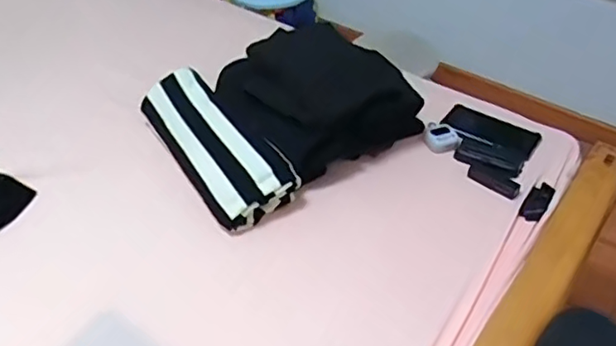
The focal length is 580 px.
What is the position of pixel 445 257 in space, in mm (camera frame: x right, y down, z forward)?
(218, 133, 925)

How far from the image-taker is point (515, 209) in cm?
92.7

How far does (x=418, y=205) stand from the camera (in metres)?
0.96

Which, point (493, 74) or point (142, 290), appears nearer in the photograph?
point (142, 290)

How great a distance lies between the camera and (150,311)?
0.79 meters

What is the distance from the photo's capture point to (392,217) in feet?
3.13

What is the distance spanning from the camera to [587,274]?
150.4cm

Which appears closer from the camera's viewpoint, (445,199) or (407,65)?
(445,199)

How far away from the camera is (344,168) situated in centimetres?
98.5

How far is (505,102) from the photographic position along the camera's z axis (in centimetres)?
190.9

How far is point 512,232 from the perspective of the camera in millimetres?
915

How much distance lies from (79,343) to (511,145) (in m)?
0.75

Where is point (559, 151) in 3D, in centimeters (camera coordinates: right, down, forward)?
(42.2, -3.5, 98.1)

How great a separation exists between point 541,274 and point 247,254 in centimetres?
41.9

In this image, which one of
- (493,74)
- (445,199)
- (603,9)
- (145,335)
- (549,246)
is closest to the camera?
(145,335)

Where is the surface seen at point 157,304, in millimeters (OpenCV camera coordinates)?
(-205, 179, 797)

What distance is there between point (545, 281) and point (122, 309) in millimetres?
579

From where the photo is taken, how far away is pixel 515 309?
78.5cm

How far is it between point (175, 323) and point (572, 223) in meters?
0.59

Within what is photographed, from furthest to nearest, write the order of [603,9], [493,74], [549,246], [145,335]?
1. [493,74]
2. [603,9]
3. [549,246]
4. [145,335]

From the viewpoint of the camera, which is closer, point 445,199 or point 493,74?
point 445,199

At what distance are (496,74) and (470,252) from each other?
1461mm

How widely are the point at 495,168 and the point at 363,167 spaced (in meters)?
0.22
